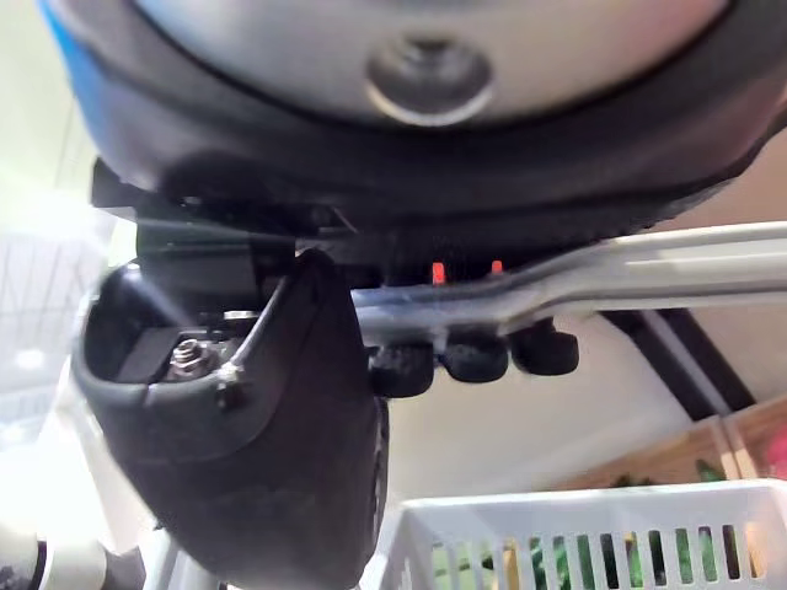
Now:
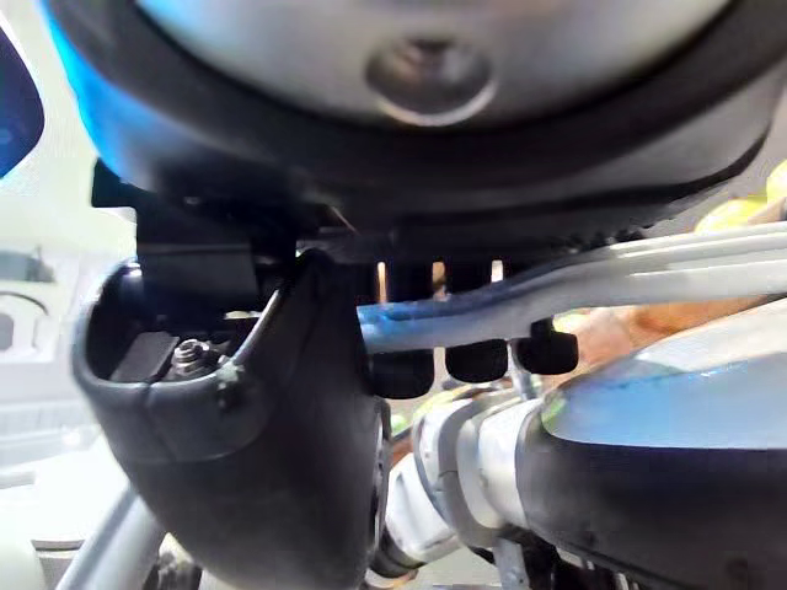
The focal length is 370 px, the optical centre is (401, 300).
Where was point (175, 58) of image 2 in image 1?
on the gripper
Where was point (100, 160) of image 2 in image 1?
on the gripper
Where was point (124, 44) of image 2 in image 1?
moved
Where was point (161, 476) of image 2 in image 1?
on the gripper
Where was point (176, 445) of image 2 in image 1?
on the gripper
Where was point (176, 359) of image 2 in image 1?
on the gripper
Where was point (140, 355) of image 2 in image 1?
on the gripper
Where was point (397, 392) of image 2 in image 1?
on the gripper
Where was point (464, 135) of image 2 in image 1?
on the gripper
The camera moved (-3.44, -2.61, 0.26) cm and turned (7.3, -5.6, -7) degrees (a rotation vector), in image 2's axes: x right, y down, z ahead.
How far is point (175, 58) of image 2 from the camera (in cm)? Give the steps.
Same point in image 1: it moves with the camera, so can't triangulate
Estimated depth ≈ 4.6 cm
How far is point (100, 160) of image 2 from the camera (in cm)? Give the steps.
Same point in image 1: it moves with the camera, so can't triangulate
Estimated depth ≈ 6.0 cm
